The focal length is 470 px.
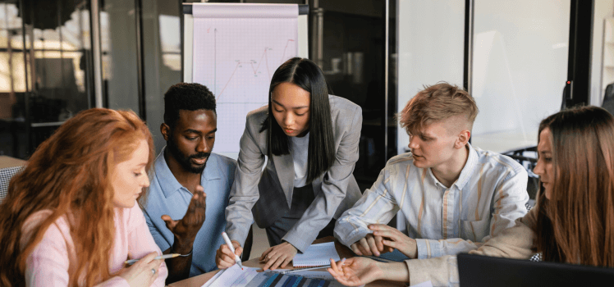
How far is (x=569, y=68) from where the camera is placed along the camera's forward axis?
3.01 m

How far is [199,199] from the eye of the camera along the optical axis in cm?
155

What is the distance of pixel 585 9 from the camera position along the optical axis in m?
2.94

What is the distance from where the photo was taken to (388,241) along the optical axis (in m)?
1.49

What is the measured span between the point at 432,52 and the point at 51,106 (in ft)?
11.3

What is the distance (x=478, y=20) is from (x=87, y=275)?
10.6ft

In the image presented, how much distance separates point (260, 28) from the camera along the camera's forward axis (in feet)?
9.50

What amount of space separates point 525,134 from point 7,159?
11.4ft

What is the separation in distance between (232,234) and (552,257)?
39.7 inches

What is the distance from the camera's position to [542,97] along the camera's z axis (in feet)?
10.9

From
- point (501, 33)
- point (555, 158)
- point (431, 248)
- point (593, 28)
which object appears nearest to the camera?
point (555, 158)

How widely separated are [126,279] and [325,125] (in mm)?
850

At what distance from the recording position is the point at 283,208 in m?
2.12

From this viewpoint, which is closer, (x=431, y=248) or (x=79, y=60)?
(x=431, y=248)

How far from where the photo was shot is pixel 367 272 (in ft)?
4.25

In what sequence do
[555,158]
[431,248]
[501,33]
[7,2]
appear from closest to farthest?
[555,158] < [431,248] < [501,33] < [7,2]

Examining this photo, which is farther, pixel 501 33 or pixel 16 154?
pixel 16 154

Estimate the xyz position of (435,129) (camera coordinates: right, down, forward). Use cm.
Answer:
(44, -5, 161)

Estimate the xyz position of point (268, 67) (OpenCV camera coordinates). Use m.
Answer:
(-0.24, -0.48, 2.96)

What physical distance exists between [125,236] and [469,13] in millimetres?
3019

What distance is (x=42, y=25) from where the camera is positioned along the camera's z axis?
4.25 meters

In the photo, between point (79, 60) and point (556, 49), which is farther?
point (79, 60)

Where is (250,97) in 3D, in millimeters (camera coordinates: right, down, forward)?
(-355, -293, 2982)
